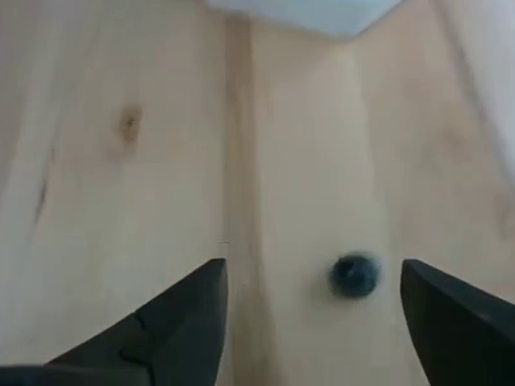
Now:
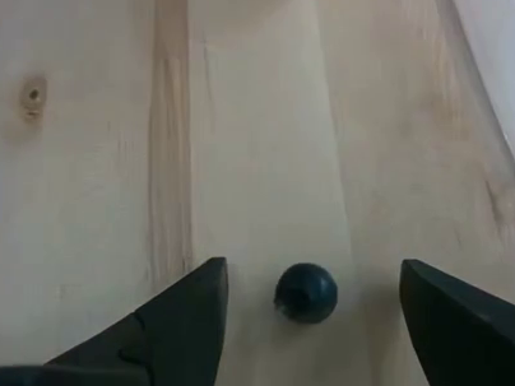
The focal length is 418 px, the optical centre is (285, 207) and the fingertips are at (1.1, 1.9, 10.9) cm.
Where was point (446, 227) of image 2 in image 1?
[463, 232]
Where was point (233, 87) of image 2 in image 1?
[291, 120]
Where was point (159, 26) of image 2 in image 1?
[231, 72]
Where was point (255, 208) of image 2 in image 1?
[310, 211]
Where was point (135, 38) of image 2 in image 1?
[211, 81]
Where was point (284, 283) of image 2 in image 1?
[336, 269]
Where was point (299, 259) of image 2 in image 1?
[346, 251]
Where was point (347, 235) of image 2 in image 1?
[382, 235]
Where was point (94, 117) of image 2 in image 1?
[180, 141]
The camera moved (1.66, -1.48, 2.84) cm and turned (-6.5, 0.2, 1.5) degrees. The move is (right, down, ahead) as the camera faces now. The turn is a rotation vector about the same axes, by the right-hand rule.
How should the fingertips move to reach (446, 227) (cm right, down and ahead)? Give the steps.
In image 1: (463, 232)
Lens distortion: small
With the camera's turn undone = (463, 232) rotated by (6.5, -0.2, -1.5) degrees = (461, 180)
Parallax in y = 180 - 227 = -47 px
Pixels from centre = 180 - 207 = -27 px
Depth = (focal length × move down - pixels from centre × move ahead) / parallax = (418 × (-1.48) - (-27) × 2.84) / (-47) = (-618.64 - (-76.68)) / (-47) = -541.96 / (-47) = 11.5 cm
Right of the camera = (x - centre x) × depth / focal length = (446 - 285) × 11.5 / 418 = 4.4 cm
Down from the camera = (y - centre y) × depth / focal length = (227 - 207) × 11.5 / 418 = 0.6 cm
Offset = (right, down, depth) - fingertips = (4.4, 0.6, 11.5) - (1.1, 1.9, 10.9) = (3.3, -1.3, 0.6) cm
Between the fingers? maybe
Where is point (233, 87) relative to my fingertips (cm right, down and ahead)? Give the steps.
In image 1: (291, 120)
Lens distortion: small
With the camera's turn undone = (291, 120) rotated by (6.5, -0.2, -1.5) degrees = (287, 69)
Parallax in x = 287 - 233 = 54 px
Pixels from centre = 287 - 285 = 2 px
Depth = (focal length × move right - pixels from centre × move ahead) / parallax = (418 × 1.66 - 2 × 2.84) / 54 = (693.88 - 5.68) / 54 = 688.2 / 54 = 12.7 cm
Right of the camera = (x - centre x) × depth / focal length = (233 - 285) × 12.7 / 418 = -1.6 cm
Down from the camera = (y - centre y) × depth / focal length = (87 - 207) × 12.7 / 418 = -3.6 cm
Offset = (right, down, depth) - fingertips = (-1.6, -3.6, 12.7) - (1.1, 1.9, 10.9) = (-2.7, -5.5, 1.8) cm
Between the fingers? no
